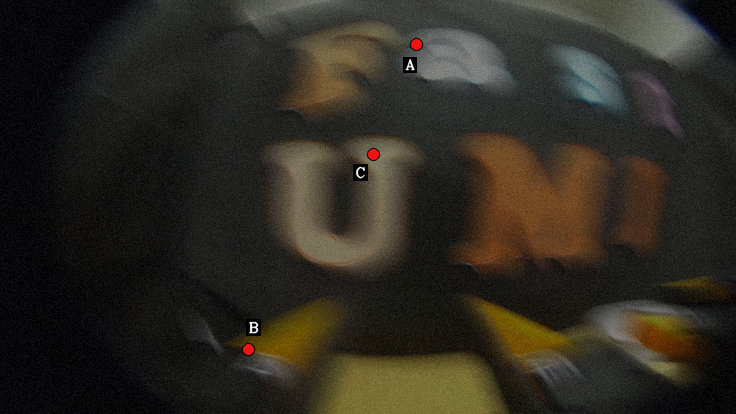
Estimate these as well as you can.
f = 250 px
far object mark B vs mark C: Mark C
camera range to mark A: 40.2 cm
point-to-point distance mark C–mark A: 30.3 cm
